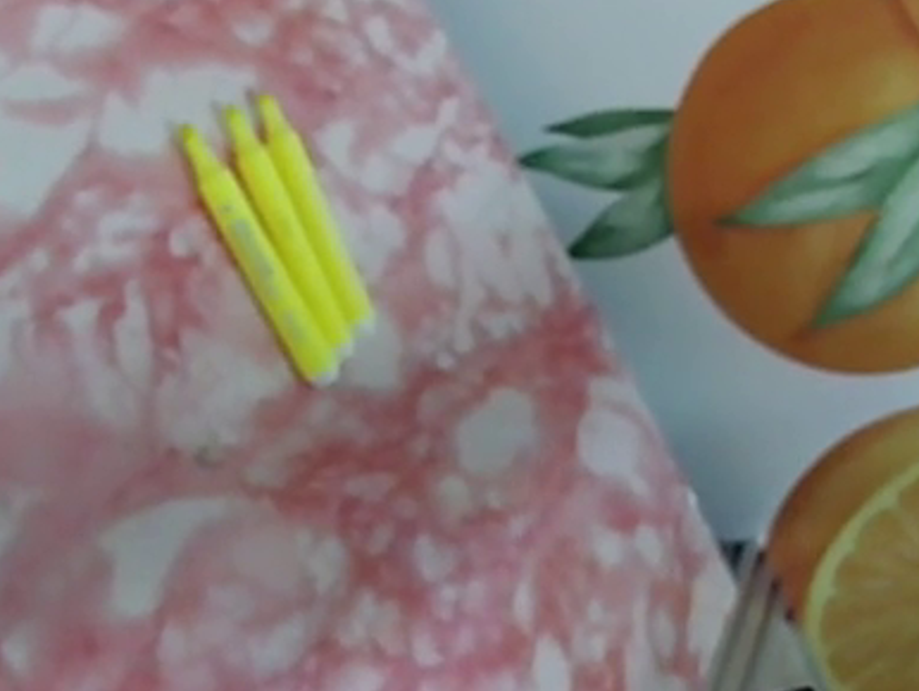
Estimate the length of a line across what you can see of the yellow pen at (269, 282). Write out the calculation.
Real span: about 12.2 cm
Endpoints: (183, 130), (327, 383)
Span in the image = sqrt((327 - 183)^2 + (383 - 130)^2) = 291 px
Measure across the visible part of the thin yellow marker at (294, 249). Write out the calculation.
Real span: about 11.9 cm
Endpoints: (224, 109), (344, 348)
Span in the image = sqrt((344 - 224)^2 + (348 - 109)^2) = 267 px
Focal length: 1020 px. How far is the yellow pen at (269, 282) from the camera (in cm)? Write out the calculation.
Depth = focal length * real span / span in the image = 1020 * 12.2 / 291 = 42.8 cm
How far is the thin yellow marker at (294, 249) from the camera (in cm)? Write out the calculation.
Depth = focal length * real span / span in the image = 1020 * 11.9 / 267 = 45.5 cm
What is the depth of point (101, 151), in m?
0.369
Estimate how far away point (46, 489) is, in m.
0.303
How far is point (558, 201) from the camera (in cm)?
72.2
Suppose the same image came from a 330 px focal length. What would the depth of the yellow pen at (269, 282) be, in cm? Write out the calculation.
Depth = focal length * real span / span in the image = 330 * 12.2 / 291 = 13.8 cm
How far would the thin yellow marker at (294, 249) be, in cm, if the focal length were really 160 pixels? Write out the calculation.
Depth = focal length * real span / span in the image = 160 * 11.9 / 267 = 7.1 cm
